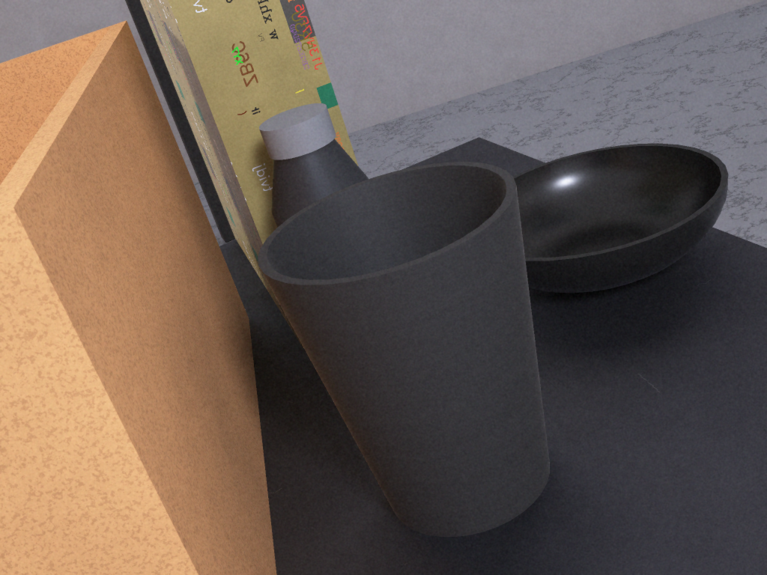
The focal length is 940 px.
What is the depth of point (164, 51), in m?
0.557
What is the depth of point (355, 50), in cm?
385.2
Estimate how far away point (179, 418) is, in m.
0.263
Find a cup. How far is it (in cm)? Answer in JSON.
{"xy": [423, 338], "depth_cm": 27.3}
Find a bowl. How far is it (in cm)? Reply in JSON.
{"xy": [616, 213], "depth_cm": 49.0}
